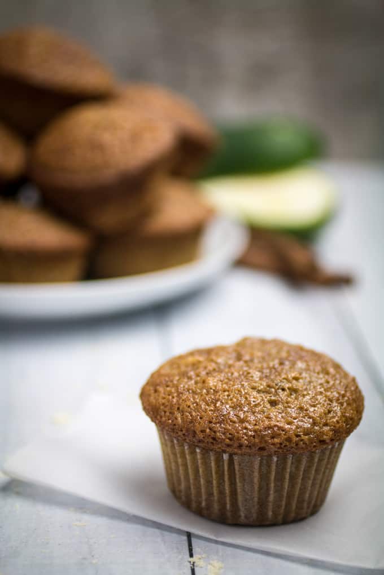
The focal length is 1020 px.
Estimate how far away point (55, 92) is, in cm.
48.5
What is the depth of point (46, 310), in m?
0.460
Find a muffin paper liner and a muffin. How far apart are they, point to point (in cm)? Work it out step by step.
Muffin paper liner: at (247, 482), depth ~ 31.8 cm
Muffin: at (253, 429), depth ~ 31.1 cm
Gap across the image ~ 1.7 cm
Depth gap = 31.8 - 31.1 = 0.7 cm
Distance = sqrt(gap across the image**2 + depth gap**2) = sqrt(1.7**2 + 0.7**2) = 1.8 cm
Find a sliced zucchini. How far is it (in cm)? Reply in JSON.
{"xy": [275, 198], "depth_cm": 66.6}
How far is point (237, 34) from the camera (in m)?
0.871
